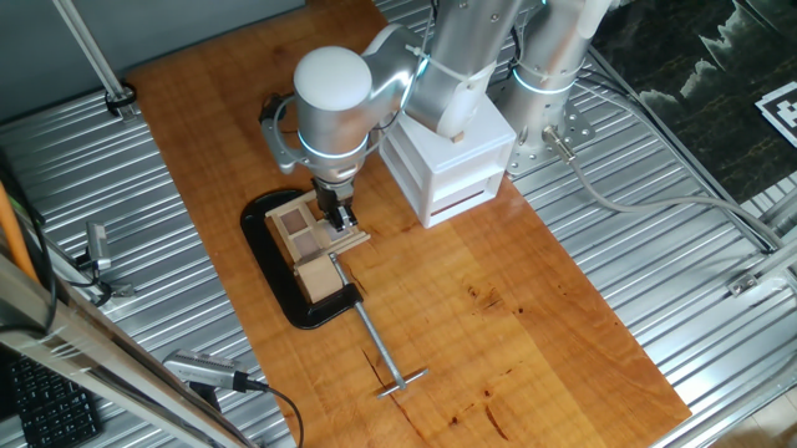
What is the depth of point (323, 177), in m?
0.856
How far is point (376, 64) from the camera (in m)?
0.721
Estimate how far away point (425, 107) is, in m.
0.765
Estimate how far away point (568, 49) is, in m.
0.988
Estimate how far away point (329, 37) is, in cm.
68.7
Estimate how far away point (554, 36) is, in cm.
97.4
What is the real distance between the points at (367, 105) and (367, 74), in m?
0.054
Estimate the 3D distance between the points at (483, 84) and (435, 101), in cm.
6.6
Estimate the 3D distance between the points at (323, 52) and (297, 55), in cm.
3.2
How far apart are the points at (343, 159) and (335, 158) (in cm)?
1.5
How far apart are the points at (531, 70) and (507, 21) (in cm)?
39.6
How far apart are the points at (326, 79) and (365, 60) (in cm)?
5.4
